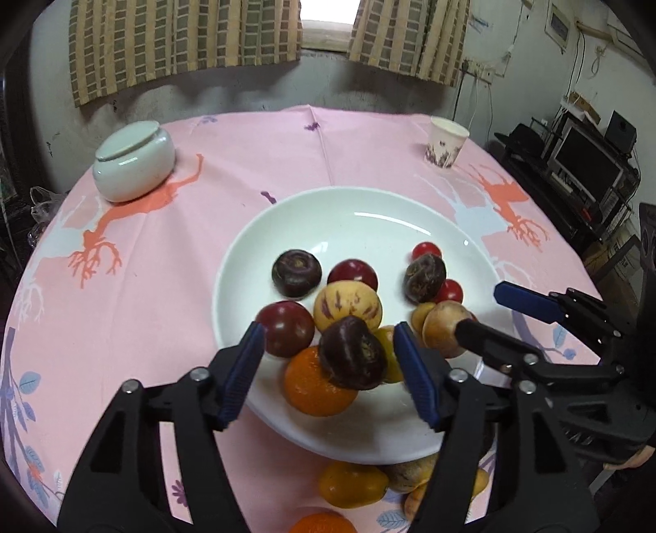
Question: What's the depth of the yellow streaked fruit located at (348, 305) in this frame?
Answer: 14.8 centimeters

Question: From where the camera stands, is the dark purple fruit located at (352, 353) or point (465, 452) closer?
Answer: point (465, 452)

Question: distance camera the white plate located at (253, 250)
Answer: 21.2 centimeters

Question: Of the paper cup located at (445, 141) and the lidded white jar located at (133, 162), which one is farther from the camera?
Answer: the paper cup

Question: Which one is more distant from the lens: point (159, 279) or point (262, 190)?
Answer: point (262, 190)

Question: Find the depth of the tan round fruit located at (445, 327).
Answer: 15.3 centimeters

